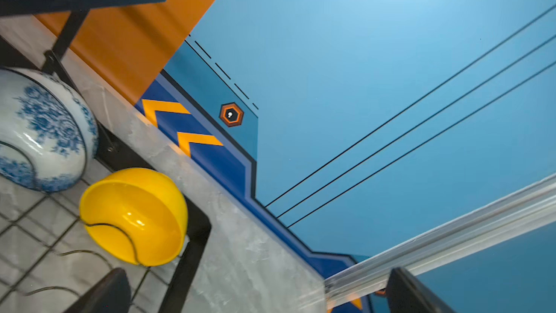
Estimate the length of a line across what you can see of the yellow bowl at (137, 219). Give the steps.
True size: about 11.1 cm
Edge pixels: (79, 205), (187, 225)
Size in pixels = sqrt((187 - 79)^2 + (225 - 205)^2) = 110 px
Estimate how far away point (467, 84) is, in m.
0.384
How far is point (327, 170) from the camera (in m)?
0.487
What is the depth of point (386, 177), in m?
0.476
